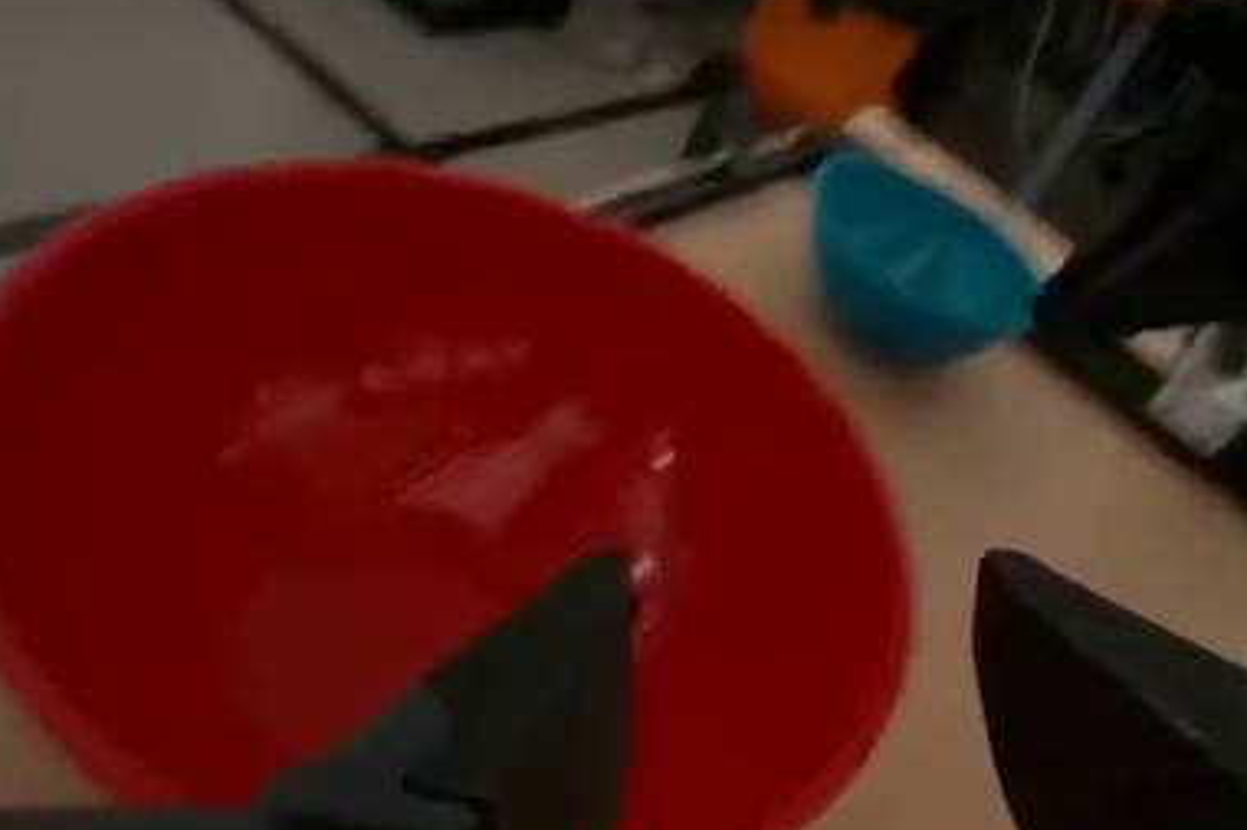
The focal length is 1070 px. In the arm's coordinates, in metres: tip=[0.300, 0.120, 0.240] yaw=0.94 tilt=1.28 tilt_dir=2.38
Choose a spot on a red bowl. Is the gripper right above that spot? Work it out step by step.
Red bowl: pixel (398, 483)
Where the gripper would land: below the picture
Offset right in the picture: about -0.052 m
Offset up in the picture: about 0.196 m
Picture right, in the arm's axes = (cos(yaw), sin(yaw)) = (cos(0.94), sin(0.94)) = (0.590, 0.808)
Picture up, in the arm's axes = (-sin(yaw), cos(yaw)) = (-0.808, 0.590)
Move = offset right * picture right + offset up * picture up = -0.052 * (0.590, 0.808) + 0.196 * (-0.808, 0.590) = (-0.189, 0.074) m
Goal = tip + move = (0.300, 0.120) + (-0.189, 0.074) = (0.111, 0.194) m
Length of the move = sqrt((-0.189)^2 + 0.074^2) = 0.203 m
Lined up (within 0.02 m)? 0.203 >= 0.02, so no
